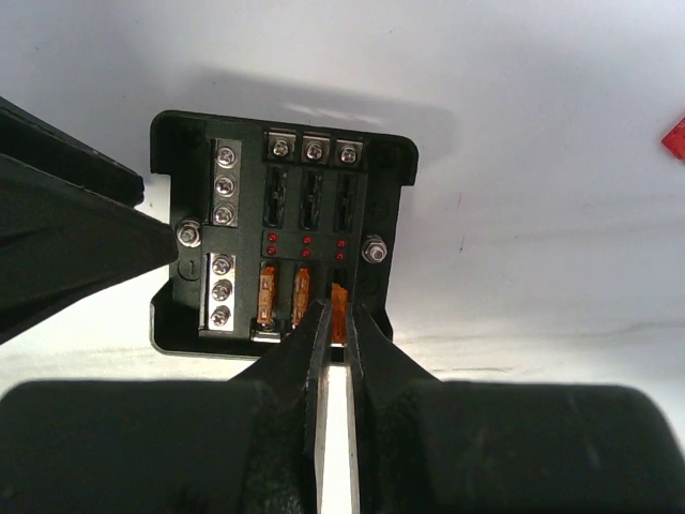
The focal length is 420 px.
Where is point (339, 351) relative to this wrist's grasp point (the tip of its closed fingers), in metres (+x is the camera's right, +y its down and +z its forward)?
(0.003, 0.016, 0.009)

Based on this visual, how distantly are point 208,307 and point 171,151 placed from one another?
5.7 cm

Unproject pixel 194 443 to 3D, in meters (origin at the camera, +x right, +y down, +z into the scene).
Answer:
(-0.011, 0.014, 0.031)

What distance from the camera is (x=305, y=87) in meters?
0.164

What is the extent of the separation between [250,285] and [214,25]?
3.87 inches

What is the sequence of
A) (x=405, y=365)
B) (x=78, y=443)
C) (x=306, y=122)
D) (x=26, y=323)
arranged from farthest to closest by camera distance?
1. (x=306, y=122)
2. (x=26, y=323)
3. (x=405, y=365)
4. (x=78, y=443)

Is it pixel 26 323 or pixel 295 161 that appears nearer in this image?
pixel 26 323

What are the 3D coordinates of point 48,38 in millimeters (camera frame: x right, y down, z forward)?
(-110, -82, 153)

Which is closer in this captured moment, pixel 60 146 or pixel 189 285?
pixel 60 146

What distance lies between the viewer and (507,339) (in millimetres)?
198

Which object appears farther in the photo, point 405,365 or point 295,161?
point 295,161

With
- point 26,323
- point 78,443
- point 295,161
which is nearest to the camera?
point 78,443

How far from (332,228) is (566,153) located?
0.108 m

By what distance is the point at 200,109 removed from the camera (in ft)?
0.536

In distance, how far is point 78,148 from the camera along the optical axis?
0.134m

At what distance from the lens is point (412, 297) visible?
0.189 meters

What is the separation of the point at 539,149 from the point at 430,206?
0.052m

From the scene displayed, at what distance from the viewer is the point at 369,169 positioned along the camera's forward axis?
5.91 inches

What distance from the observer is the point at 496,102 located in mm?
170

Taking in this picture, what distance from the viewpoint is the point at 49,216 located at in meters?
0.102

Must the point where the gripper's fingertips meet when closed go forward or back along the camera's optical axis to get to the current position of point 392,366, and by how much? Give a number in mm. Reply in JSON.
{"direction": "back", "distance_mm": 62}

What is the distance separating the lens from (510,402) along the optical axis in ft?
0.108

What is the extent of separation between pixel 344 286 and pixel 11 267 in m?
0.099

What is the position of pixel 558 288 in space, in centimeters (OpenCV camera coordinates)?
(9.8, 1.3, 19.3)

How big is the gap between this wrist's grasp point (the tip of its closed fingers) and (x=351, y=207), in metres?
0.038

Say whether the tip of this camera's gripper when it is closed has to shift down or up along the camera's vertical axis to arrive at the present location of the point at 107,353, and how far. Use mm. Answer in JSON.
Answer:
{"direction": "down", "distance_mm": 24}
